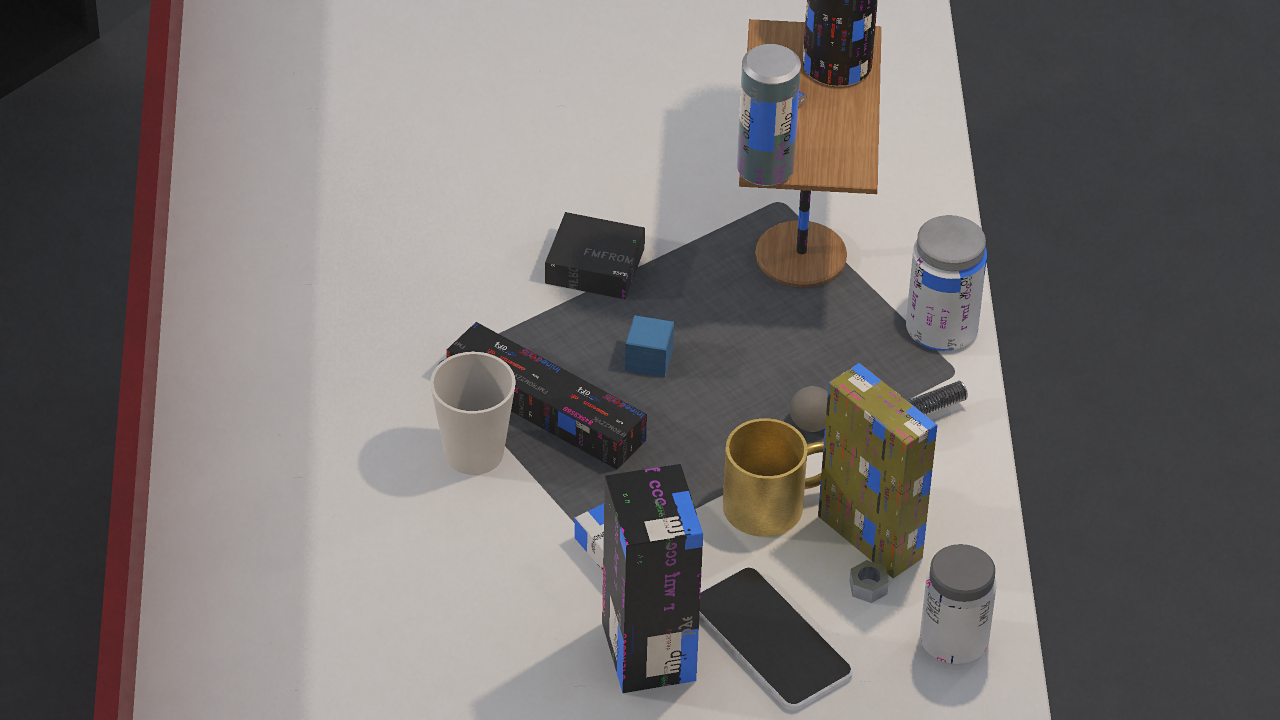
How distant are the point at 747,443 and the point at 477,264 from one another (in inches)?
15.11

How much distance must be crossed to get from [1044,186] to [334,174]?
1.318 metres

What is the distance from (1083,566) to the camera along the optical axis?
438.0 centimetres

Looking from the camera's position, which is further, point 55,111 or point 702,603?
point 55,111

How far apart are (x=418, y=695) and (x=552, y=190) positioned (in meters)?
0.653

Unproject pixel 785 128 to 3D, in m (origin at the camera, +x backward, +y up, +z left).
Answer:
(-3.439, 0.210, -0.132)

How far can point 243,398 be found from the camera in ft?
11.724

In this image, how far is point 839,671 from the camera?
3.348 m

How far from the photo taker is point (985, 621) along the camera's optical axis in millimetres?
3332

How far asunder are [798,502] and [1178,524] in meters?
1.087

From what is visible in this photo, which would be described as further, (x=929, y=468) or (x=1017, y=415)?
(x=1017, y=415)

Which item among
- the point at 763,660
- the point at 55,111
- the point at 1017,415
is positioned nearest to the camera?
the point at 763,660

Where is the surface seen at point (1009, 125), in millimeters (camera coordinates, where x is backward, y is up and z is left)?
(-4898, 303, -477)

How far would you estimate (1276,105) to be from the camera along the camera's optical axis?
4935mm

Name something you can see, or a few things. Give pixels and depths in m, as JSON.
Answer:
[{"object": "box", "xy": [595, 255], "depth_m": 3.671}, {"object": "cup", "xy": [473, 409], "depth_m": 3.528}]

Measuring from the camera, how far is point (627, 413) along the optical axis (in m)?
3.517

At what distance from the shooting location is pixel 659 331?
359.0cm

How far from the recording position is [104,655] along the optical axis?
322.1 centimetres
